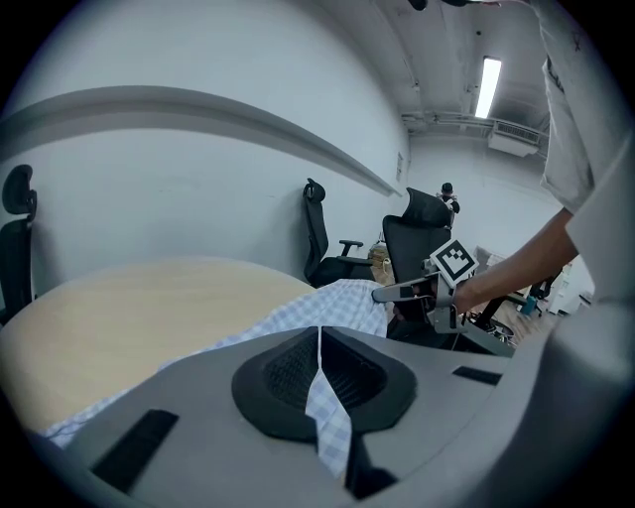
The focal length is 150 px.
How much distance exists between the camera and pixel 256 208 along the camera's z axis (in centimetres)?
95.7

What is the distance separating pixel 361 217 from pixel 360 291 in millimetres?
2000

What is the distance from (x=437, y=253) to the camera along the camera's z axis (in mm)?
213

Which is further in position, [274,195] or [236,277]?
[274,195]

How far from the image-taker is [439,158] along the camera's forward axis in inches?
99.45

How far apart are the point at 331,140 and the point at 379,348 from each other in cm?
142.4

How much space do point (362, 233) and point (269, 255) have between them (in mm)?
1609

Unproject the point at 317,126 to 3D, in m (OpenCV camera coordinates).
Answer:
(-0.005, -0.964, 0.936)

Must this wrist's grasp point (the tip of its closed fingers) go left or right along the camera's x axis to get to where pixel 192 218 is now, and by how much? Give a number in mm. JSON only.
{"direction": "left", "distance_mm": 696}

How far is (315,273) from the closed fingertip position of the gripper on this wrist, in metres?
1.029

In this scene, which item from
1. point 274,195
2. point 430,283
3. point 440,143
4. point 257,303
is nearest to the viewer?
point 430,283

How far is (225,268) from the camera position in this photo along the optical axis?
0.414 meters

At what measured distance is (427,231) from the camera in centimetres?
66.9

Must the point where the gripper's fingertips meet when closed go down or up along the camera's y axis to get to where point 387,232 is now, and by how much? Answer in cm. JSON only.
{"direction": "up", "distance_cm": 14.2}

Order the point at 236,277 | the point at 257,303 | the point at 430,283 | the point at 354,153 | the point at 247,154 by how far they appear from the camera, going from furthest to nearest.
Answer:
1. the point at 354,153
2. the point at 247,154
3. the point at 236,277
4. the point at 257,303
5. the point at 430,283

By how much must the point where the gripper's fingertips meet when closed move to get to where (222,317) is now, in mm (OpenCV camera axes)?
(-181, 63, 122)

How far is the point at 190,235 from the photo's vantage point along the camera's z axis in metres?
0.680

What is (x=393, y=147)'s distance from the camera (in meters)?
2.101

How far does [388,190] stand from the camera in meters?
2.664

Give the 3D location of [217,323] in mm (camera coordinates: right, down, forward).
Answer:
(-173, 121, 216)

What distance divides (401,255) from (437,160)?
3.748 m

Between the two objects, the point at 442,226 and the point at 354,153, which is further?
the point at 354,153

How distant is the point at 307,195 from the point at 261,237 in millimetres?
455

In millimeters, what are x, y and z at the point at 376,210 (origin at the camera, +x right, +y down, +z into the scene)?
(1011, -751, 2480)

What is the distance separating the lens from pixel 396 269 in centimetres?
57.1

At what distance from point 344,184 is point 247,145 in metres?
1.131
